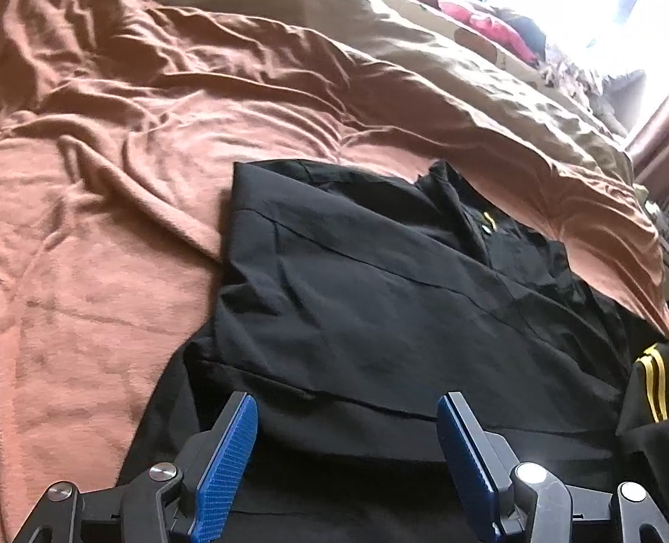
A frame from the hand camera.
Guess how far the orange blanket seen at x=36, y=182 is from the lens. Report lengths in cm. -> 24.3 centimetres.
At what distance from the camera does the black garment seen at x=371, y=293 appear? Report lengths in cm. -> 27.2 centimetres.
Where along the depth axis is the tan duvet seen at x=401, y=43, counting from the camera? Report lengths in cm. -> 72.7 centimetres.
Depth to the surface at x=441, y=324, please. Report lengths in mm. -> 277 millimetres.
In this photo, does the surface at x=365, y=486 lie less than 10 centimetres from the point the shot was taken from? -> No.
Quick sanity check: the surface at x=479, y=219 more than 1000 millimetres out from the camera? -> No.
